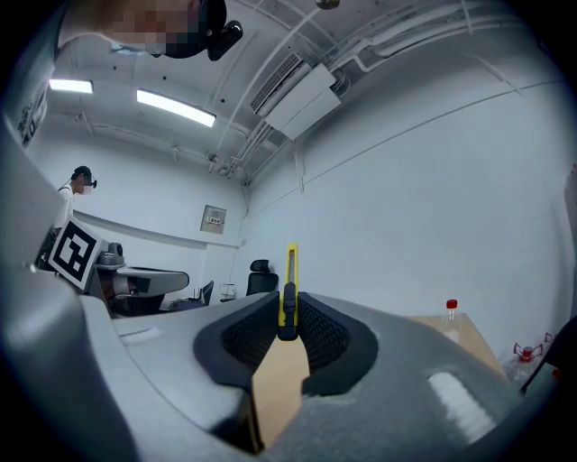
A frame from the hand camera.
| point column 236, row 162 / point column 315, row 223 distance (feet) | 7 |
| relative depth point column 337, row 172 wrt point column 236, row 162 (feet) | -4 |
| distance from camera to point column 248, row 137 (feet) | 6 |
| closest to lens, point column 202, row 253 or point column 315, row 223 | point column 315, row 223 |
